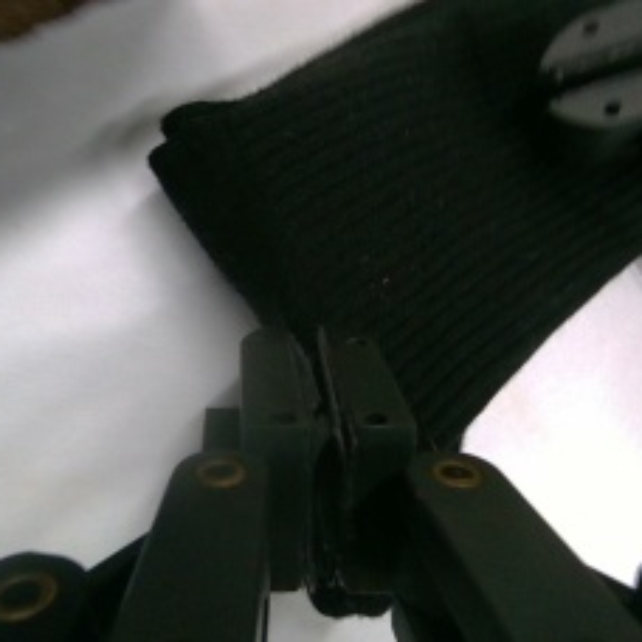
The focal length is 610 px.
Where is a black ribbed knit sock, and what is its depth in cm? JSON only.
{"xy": [378, 204], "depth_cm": 10.8}
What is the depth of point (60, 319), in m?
0.11
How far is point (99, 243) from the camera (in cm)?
11.8
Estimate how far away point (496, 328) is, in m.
0.11
